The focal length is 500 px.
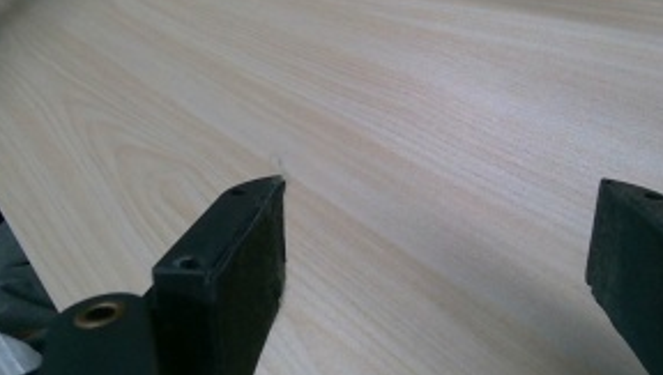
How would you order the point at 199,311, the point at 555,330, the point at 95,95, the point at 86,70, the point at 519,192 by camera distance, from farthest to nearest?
1. the point at 86,70
2. the point at 95,95
3. the point at 519,192
4. the point at 555,330
5. the point at 199,311

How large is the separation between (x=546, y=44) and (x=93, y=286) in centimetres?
21.5

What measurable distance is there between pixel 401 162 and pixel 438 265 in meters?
0.04

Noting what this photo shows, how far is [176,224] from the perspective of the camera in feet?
0.74

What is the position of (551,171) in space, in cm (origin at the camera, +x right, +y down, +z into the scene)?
(6.7, -0.5, 14.6)

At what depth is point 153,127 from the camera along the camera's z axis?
0.27 metres

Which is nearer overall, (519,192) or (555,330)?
(555,330)

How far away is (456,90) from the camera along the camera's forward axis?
0.584ft

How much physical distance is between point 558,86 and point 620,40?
2.5 centimetres

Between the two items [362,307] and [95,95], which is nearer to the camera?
[362,307]

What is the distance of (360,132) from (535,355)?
102 millimetres

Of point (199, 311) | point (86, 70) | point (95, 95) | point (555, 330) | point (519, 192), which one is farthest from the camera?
point (86, 70)

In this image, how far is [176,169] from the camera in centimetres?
24.4

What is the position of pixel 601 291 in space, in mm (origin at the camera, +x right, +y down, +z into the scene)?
(51, 20, 89)

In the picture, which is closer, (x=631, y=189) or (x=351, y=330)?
(x=631, y=189)

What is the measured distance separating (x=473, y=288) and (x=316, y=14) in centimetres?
15.7

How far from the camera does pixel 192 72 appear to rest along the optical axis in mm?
276

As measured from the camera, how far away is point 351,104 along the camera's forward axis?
20.3 centimetres

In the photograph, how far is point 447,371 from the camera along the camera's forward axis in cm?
13.8

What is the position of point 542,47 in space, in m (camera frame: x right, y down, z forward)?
(0.074, -0.049, 0.167)

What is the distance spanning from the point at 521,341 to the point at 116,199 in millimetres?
204

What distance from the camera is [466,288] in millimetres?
145

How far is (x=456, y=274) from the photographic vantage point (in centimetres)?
14.9
